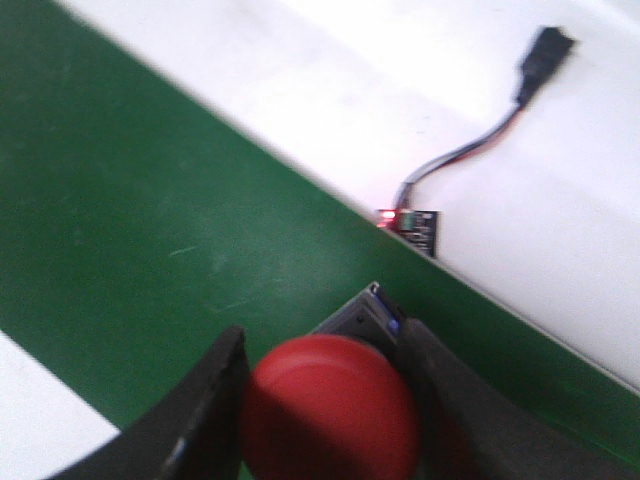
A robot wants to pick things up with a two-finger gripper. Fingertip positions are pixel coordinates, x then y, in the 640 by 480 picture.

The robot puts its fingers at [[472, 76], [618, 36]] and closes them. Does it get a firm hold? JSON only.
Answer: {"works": true}

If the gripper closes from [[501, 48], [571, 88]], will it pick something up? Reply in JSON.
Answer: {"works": true}

